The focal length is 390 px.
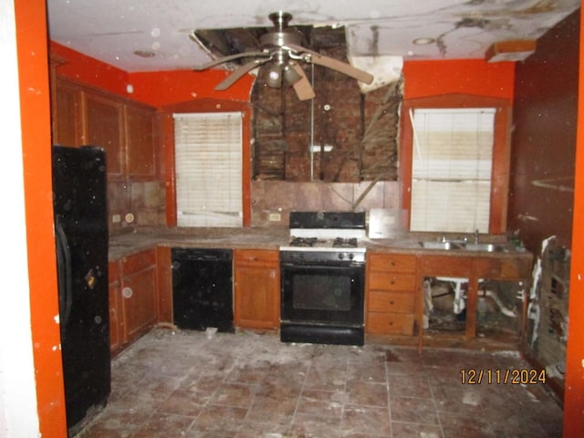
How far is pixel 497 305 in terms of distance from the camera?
392 cm

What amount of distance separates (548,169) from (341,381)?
7.81 feet

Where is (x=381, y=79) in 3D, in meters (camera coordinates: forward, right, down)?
(4.08, 0.94, -1.46)

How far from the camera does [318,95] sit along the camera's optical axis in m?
4.20

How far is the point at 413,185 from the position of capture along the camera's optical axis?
4176mm

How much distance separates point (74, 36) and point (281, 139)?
2.14m

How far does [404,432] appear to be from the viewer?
244 centimetres

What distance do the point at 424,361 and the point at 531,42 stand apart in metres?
2.94

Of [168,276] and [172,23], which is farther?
[168,276]

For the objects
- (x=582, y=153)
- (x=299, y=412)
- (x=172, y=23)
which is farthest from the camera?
(x=172, y=23)

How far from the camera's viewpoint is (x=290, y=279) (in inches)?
147

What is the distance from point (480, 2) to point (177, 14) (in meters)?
2.21

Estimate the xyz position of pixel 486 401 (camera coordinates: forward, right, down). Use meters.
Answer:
(2.78, 1.39, 1.31)

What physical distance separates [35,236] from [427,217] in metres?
3.64

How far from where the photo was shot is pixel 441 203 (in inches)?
164

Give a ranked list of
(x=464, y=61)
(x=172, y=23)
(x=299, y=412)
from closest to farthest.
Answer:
(x=299, y=412) → (x=172, y=23) → (x=464, y=61)

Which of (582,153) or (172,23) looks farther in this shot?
(172,23)

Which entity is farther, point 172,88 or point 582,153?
point 172,88

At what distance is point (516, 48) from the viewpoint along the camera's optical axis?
11.3 feet

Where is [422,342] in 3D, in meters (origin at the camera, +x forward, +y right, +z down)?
(3.61, 1.21, 1.15)

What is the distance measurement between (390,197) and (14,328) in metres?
3.53

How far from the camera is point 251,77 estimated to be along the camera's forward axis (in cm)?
431

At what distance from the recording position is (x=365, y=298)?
3.69m
